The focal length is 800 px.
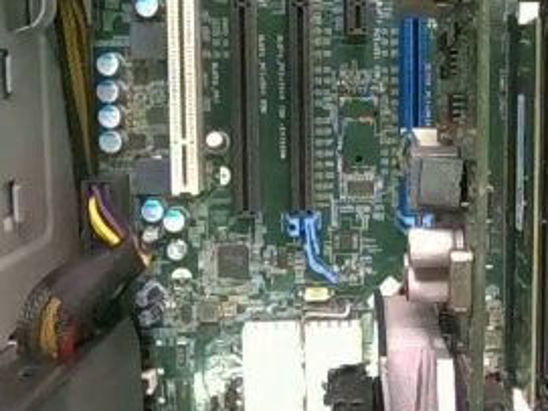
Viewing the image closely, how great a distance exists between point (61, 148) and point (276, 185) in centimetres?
7.5

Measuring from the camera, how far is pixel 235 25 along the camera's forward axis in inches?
11.03

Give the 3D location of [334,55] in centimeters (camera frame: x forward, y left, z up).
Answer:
(28.7, -2.2, 5.4)

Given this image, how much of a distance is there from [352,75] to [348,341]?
3.85 inches

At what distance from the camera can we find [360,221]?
0.294 m

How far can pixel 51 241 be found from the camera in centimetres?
27.2

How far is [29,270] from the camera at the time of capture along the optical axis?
0.255 metres

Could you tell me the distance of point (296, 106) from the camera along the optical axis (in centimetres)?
28.0

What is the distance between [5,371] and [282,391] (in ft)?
0.358

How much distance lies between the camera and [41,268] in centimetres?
26.4

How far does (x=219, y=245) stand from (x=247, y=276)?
0.050 ft

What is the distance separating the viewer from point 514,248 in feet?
0.953

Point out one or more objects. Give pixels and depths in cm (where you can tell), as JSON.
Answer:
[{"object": "motherboard", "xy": [294, 138], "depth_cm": 28.1}, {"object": "graphics card", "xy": [423, 282]}]

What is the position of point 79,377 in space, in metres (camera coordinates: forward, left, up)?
(0.228, 0.052, -0.047)

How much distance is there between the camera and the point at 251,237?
0.978 ft
